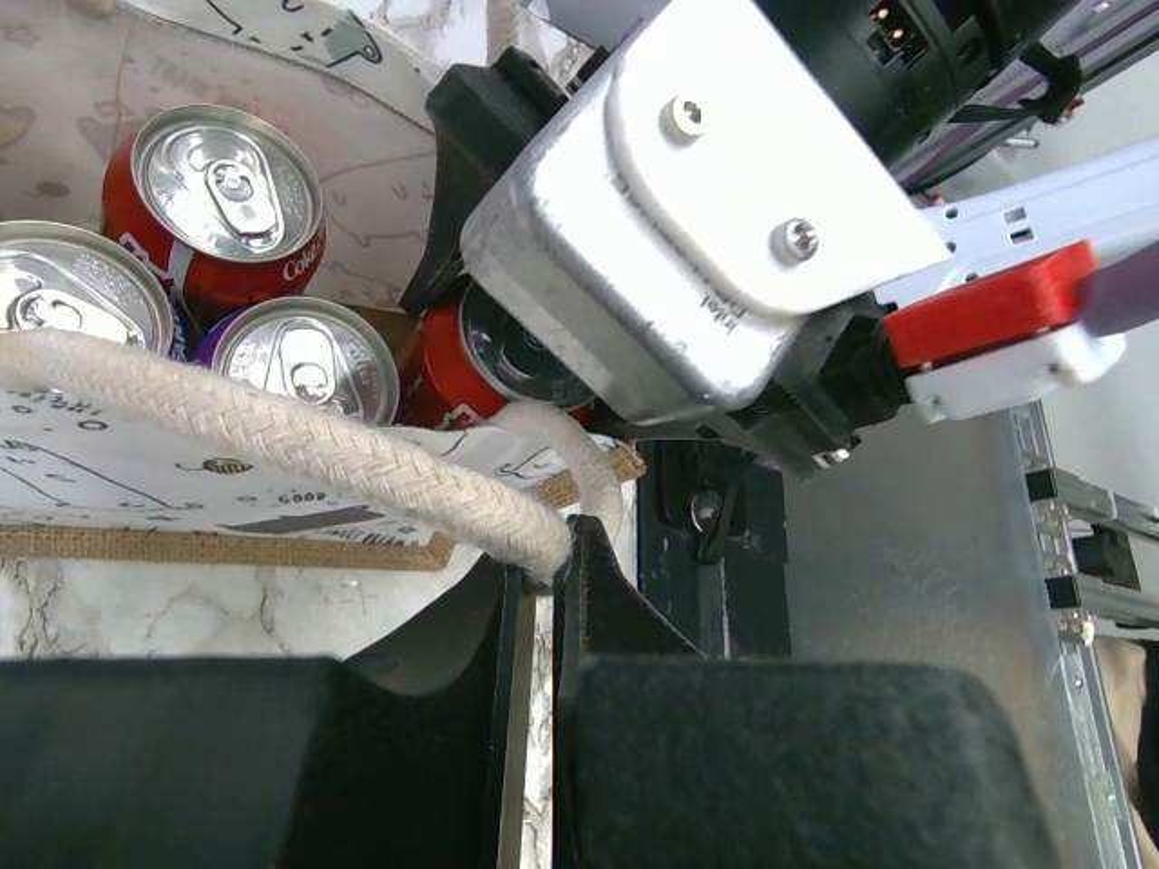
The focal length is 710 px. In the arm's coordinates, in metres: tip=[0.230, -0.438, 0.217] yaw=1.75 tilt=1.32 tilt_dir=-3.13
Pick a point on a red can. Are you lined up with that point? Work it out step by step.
Red can: pixel (210, 198)
Spot straight below the gripper: (551, 532)
Gap right in the picture: about -0.075 m
Gap up in the picture: about 0.110 m
Picture right, in the arm's axes = (cos(yaw), sin(yaw)) = (cos(1.75), sin(1.75)) = (-0.178, 0.984)
Picture up, in the arm's axes = (-sin(yaw), cos(yaw)) = (-0.984, -0.178)
Move = gap right * picture right + gap up * picture up = -0.075 * (-0.178, 0.984) + 0.110 * (-0.984, -0.178) = (-0.095, -0.093) m
Target = tip + move = (0.230, -0.438) + (-0.095, -0.093) = (0.135, -0.531) m
Length of the move = sqrt((-0.095)^2 + (-0.093)^2) = 0.133 m
Lined up (within 0.02 m)? 0.133 >= 0.02, so no
